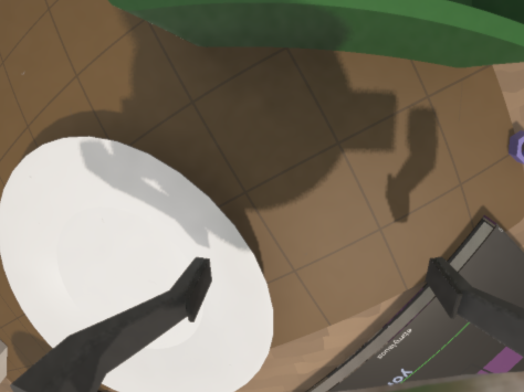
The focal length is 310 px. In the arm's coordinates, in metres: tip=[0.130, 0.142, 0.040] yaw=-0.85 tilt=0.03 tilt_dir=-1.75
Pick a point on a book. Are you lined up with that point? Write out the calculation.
Book: at (454, 341)
Spot straight below the gripper: (316, 239)
Error right in the image ≈ 0.076 m
Error up in the image ≈ -0.057 m
Image right, in the arm's axes = (cos(yaw), sin(yaw)) = (cos(-0.85), sin(-0.85)) = (0.660, -0.751)
Image up, in the arm's axes = (-sin(yaw), cos(yaw)) = (0.751, 0.660)
Move = error right × image right + error up × image up = 0.076 × (0.660, -0.751) + (-0.057) × (0.751, 0.660) = (0.007, -0.095) m
Target = tip + move = (0.130, 0.142) + (0.007, -0.095) = (0.137, 0.047) m
Distance to move = √(0.007² + (-0.095)²) = 0.095 m
Lined up (within 0.02 m)? 0.095 ≥ 0.02, so no
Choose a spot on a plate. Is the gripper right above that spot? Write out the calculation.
Plate: at (126, 251)
Spot straight below the gripper: (316, 239)
Error right in the image ≈ -0.086 m
Error up in the image ≈ -0.007 m
Image right, in the arm's axes = (cos(yaw), sin(yaw)) = (cos(-0.85), sin(-0.85)) = (0.660, -0.751)
Image up, in the arm's axes = (-sin(yaw), cos(yaw)) = (0.751, 0.660)
Move = error right × image right + error up × image up = -0.086 × (0.660, -0.751) + (-0.007) × (0.751, 0.660) = (-0.062, 0.060) m
Target = tip + move = (0.130, 0.142) + (-0.062, 0.060) = (0.068, 0.202) m
Distance to move = √((-0.062)² + 0.060²) = 0.086 m
Lined up (within 0.02 m)? 0.086 ≥ 0.02, so no
